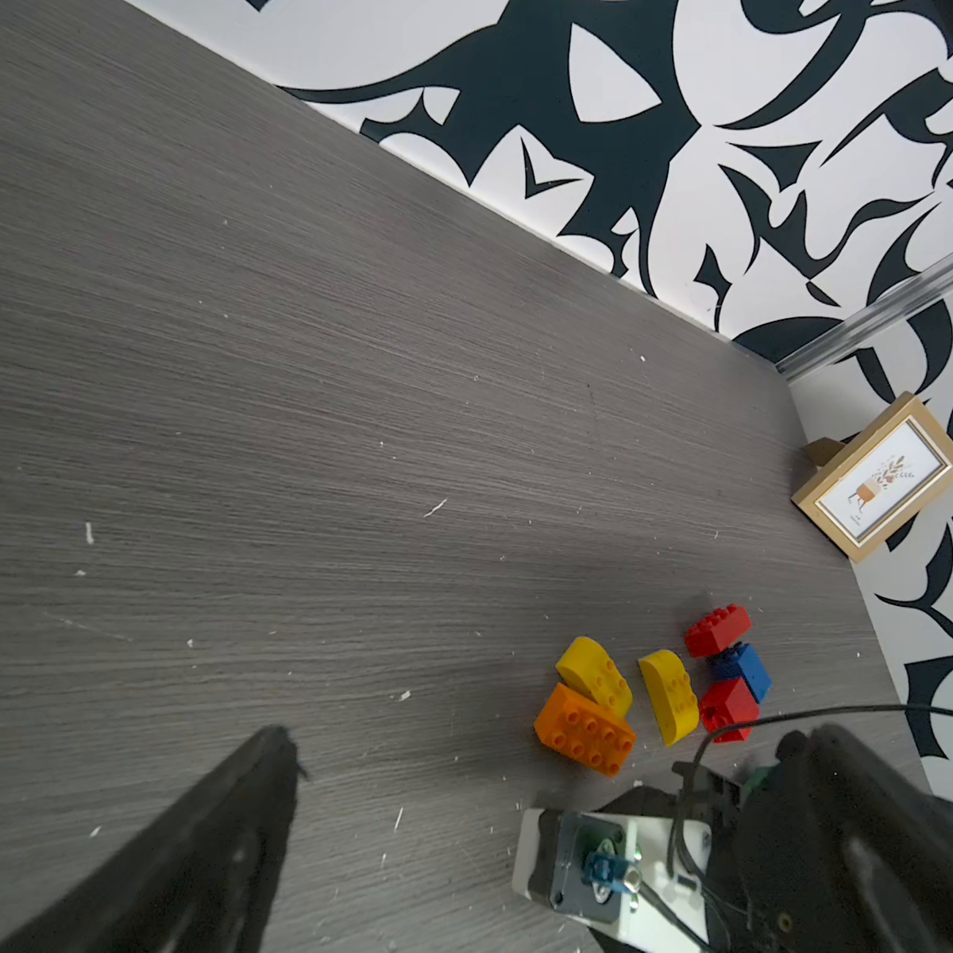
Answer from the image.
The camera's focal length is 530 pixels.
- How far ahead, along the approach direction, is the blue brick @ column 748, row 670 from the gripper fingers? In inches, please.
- Approx. 11.0 inches.
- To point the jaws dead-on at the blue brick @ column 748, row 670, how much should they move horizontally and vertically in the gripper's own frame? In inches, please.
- Right by 7.2 inches, down by 11.1 inches.
